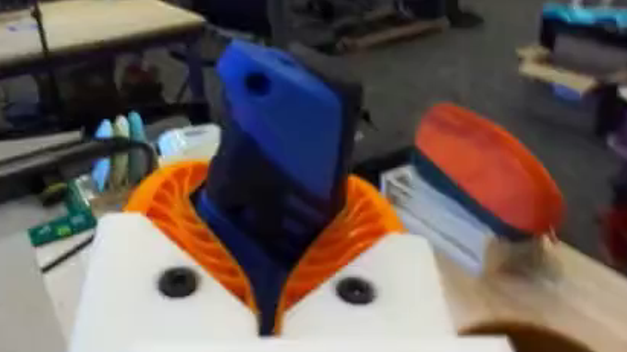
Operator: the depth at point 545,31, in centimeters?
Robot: 313
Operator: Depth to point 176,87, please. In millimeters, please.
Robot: 3135
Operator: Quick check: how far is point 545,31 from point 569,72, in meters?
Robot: 0.32
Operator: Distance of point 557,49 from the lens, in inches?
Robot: 121
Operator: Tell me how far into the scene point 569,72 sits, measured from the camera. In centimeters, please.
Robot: 296
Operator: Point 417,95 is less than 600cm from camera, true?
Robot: Yes
